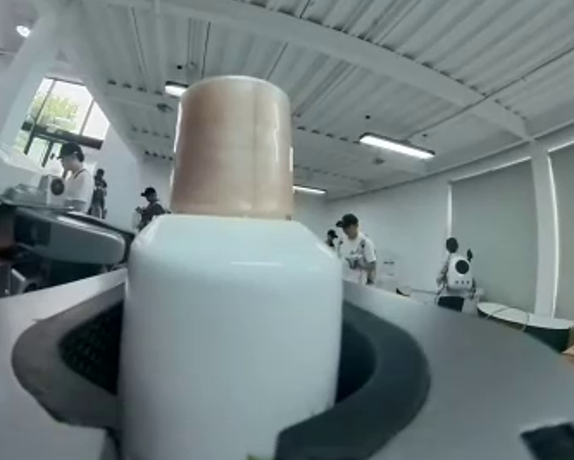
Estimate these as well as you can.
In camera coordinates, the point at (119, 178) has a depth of 548 cm.
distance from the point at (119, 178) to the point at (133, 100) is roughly 314 cm
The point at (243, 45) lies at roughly 211 cm from the camera.
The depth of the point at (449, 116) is 293 cm.
